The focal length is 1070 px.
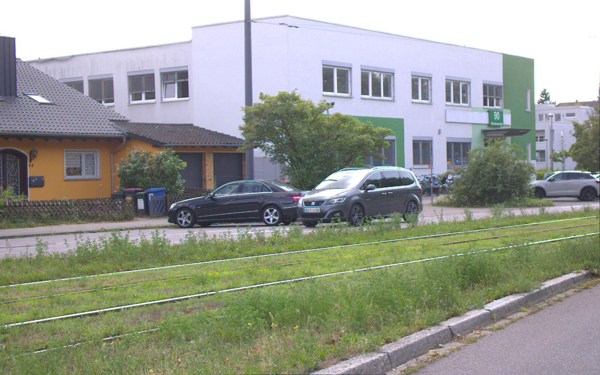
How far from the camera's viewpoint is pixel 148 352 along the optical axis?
8470 millimetres

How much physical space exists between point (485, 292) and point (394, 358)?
3260mm

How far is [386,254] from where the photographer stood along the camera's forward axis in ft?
61.0

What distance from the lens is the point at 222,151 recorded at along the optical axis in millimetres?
48788

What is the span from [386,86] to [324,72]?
9.57 metres

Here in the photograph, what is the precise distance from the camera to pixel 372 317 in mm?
8809

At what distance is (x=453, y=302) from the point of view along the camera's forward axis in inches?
382

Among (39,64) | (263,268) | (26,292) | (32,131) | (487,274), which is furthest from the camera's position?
(39,64)

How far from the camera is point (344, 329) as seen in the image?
9209 mm

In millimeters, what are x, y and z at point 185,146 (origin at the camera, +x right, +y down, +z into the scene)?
(-4922, -1612, 46727)

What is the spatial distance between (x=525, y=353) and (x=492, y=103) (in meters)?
62.7

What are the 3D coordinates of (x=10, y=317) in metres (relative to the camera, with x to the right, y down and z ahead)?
(-2.96, 1.36, 11.00)

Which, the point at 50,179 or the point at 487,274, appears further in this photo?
the point at 50,179

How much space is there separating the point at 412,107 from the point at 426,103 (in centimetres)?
175

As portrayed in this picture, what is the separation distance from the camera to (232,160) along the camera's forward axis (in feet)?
163

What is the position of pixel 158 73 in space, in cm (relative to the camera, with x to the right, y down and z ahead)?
(-769, -603, 5909)

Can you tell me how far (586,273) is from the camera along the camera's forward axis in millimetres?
13291

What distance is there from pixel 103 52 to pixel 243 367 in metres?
55.8

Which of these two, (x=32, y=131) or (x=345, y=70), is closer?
(x=32, y=131)

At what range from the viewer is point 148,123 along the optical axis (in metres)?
49.9

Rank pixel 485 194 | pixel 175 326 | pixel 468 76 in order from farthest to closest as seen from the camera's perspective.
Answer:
pixel 468 76 → pixel 485 194 → pixel 175 326

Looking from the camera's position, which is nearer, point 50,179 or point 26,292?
point 26,292

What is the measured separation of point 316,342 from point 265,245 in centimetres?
1190
